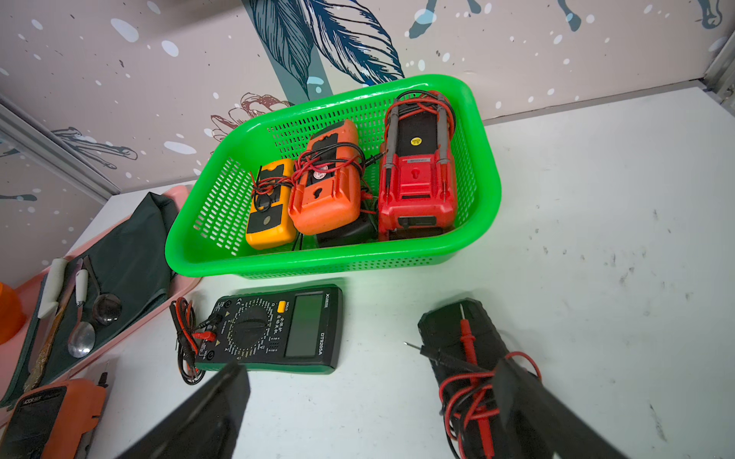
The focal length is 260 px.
how far sideways is the red multimeter at <417, 196> from the tool tip
[1] right by 46 mm
[2] left by 46 mm
1

left or right of the gripper, the green multimeter at <276, 330>?
[1] right
[2] left
2

Horizontally speaking, is the green basket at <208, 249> right of the tool tip?
[1] Yes
[2] No
2

What is the fingertip distance to the orange multimeter at <325, 196>?
[1] 212 mm
[2] 329 mm
1

Do I correct left or right to get aligned with the yellow multimeter at <271, 230>?
[1] right
[2] left
2

How far should I advance the hand so its fingertips are level with the green multimeter at <276, 330>?
[1] 244 mm
[2] 144 mm
[3] 414 mm
2

